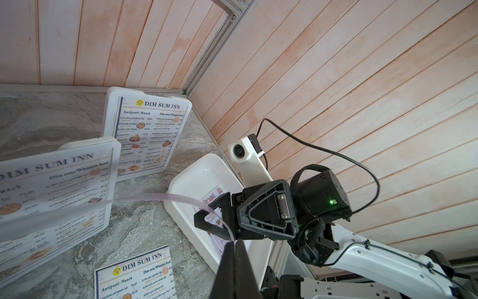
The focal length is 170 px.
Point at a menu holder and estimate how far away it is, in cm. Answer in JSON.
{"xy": [143, 119], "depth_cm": 32.8}
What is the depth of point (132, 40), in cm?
46.2
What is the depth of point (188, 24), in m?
0.536
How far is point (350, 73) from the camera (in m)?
0.521
